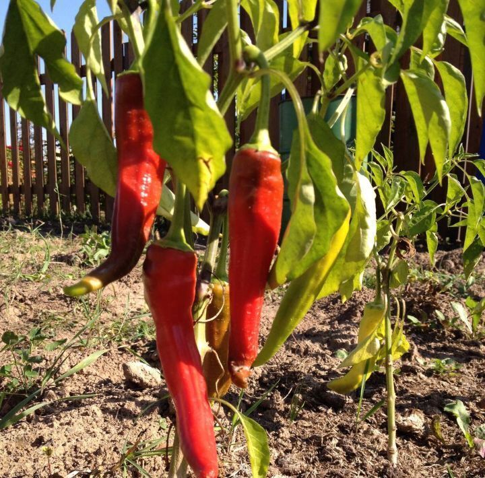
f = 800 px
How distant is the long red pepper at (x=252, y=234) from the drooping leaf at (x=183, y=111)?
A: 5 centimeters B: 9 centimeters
B

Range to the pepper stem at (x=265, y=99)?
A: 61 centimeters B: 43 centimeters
B

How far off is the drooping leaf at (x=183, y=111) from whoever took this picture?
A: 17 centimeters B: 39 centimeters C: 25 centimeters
B

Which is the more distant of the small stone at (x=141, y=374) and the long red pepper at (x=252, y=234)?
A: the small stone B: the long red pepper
A

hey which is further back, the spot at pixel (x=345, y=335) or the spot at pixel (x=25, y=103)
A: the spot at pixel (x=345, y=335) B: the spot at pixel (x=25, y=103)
A

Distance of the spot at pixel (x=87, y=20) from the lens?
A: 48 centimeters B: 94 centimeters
A

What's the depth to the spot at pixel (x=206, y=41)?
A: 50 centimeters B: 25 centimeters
A

